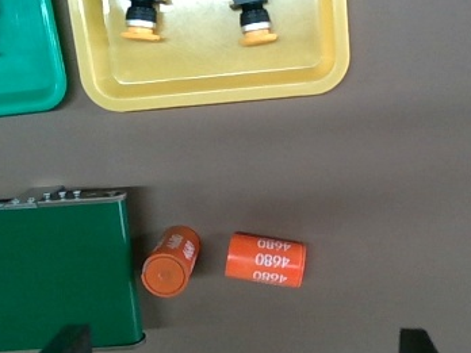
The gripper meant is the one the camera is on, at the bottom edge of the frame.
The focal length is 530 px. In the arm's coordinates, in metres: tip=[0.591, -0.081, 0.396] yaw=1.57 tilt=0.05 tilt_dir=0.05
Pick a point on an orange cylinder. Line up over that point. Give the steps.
Orange cylinder: pixel (168, 267)
Going straight down, the gripper lands at: (269, 144)
Error right in the image ≈ -0.092 m
Error up in the image ≈ -0.096 m
Image right, in the arm's axes = (cos(yaw), sin(yaw)) = (cos(1.57), sin(1.57)) = (0.001, 1.000)
Image up, in the arm's axes = (-sin(yaw), cos(yaw)) = (-1.000, 0.001)
Move = error right * image right + error up * image up = -0.092 * (0.001, 1.000) + (-0.096) * (-1.000, 0.001) = (0.096, -0.092) m
Goal = tip + move = (0.591, -0.081) + (0.096, -0.092) = (0.687, -0.173) m
Length of the move = sqrt(0.096^2 + (-0.092)^2) = 0.133 m
Lined up to begin with (within 0.02 m)? 0.133 >= 0.02, so no
